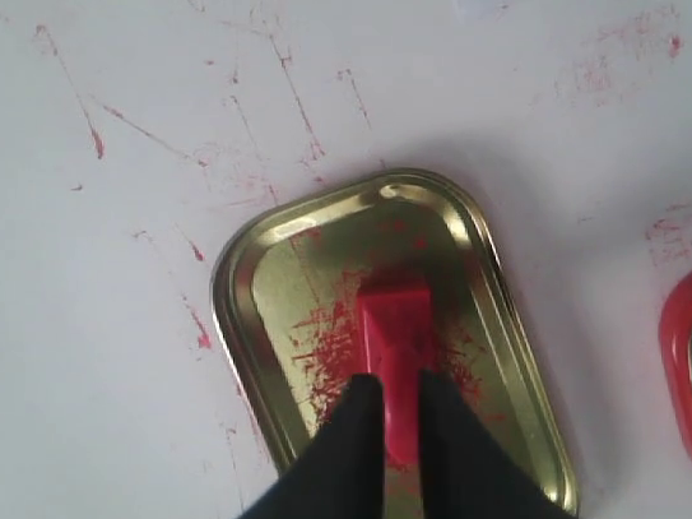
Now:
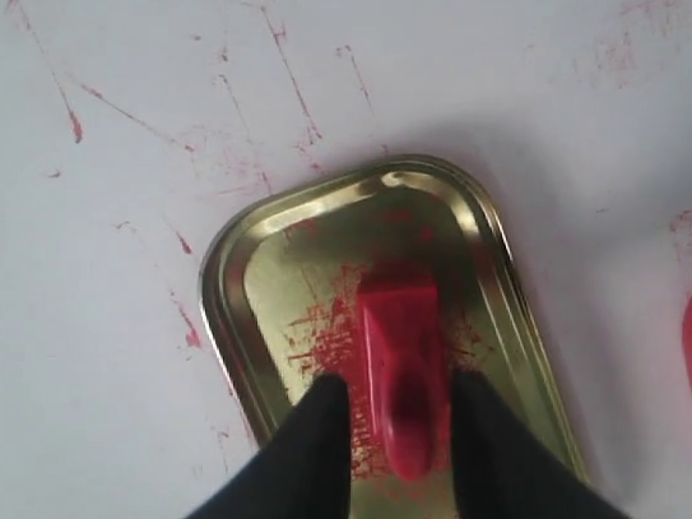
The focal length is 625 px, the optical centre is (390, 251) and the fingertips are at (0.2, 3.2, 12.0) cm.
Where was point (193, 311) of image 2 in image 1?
[204, 315]
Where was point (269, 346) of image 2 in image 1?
[275, 347]
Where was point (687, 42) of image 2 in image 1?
[659, 66]
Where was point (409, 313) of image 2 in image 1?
[405, 315]
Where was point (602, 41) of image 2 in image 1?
[580, 65]
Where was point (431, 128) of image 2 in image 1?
[425, 144]
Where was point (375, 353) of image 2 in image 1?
[373, 353]
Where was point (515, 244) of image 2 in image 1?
[503, 251]
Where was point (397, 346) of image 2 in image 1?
[393, 346]
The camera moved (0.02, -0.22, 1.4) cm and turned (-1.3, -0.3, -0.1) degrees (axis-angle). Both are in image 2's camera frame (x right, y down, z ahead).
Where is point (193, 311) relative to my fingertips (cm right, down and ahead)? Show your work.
In image 1: (204, 315)
Lens distortion: small
Corrected for the turn = (204, 315) rotated by (1.3, 0.3, 0.1) degrees = (208, 300)
Shift in x = 208 - 193 = 15 px
Pixels from centre = 208 - 390 = -182 px
Depth = (focal length · move right - pixels from centre · move ahead) / shift = (625 · 0.02 - (-182) · 1.4) / 15 = (12.5 - (-254.8)) / 15 = 267.3 / 15 = 17.8 cm
Right of the camera = (x - centre x) · depth / focal length = (193 - 390) · 17.8 / 625 = -5.6 cm
Down from the camera = (y - centre y) · depth / focal length = (311 - 251) · 17.8 / 625 = 1.7 cm
Offset = (right, down, depth) - fingertips = (-5.6, 1.7, 17.8) - (0.2, 3.2, 12.0) = (-5.8, -1.5, 5.8) cm
Between the fingers? no
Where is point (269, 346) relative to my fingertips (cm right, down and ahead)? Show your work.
In image 1: (275, 347)
Lens distortion: small
Corrected for the turn = (275, 347) rotated by (1.3, 0.3, 0.1) degrees = (279, 332)
Shift in y = 332 - 346 = -14 px
Pixels from centre = 332 - 251 = 81 px
Depth = (focal length · move down - pixels from centre · move ahead) / shift = (625 · (-0.22) - 81 · 1.4) / (-14) = (-137.5 - 113.4) / (-14) = -250.9 / (-14) = 17.9 cm
Right of the camera = (x - centre x) · depth / focal length = (269 - 390) · 17.9 / 625 = -3.5 cm
Down from the camera = (y - centre y) · depth / focal length = (346 - 251) · 17.9 / 625 = 2.7 cm
Offset = (right, down, depth) - fingertips = (-3.5, 2.7, 17.9) - (0.2, 3.2, 12.0) = (-3.7, -0.5, 5.9) cm
Between the fingers? no
